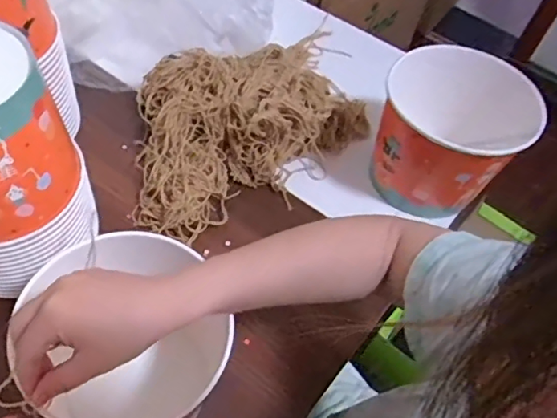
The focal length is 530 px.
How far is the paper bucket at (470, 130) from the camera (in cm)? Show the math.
Edges: (377, 131), (544, 130)
True size ≈ 19.9 cm
Size in pixels = √((544 - 377)² + (131 - 130)²) = 167 px
Depth = focal length × true size / size in pixels = 530 × 19.9 / 167 = 63.2 cm
